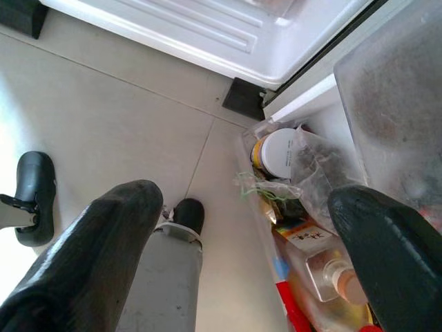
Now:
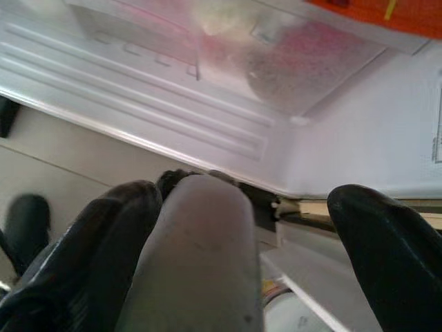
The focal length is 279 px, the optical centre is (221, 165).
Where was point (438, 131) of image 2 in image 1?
out of view
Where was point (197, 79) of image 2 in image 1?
out of view
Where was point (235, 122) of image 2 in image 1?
[232, 22]
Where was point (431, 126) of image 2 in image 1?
out of view
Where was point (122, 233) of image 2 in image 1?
on the gripper
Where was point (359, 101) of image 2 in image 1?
out of view
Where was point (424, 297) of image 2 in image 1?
on the gripper
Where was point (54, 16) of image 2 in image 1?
out of view
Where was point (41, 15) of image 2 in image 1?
out of view
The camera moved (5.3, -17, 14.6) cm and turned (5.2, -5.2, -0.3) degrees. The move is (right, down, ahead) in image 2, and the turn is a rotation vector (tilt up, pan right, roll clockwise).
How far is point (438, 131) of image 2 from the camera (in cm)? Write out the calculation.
Match in image 1: out of view, so can't triangulate
Depth by eye ≈ 16.9 cm
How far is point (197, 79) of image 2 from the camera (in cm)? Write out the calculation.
Match in image 1: out of view, so can't triangulate
Depth by eye ≈ 43.5 cm
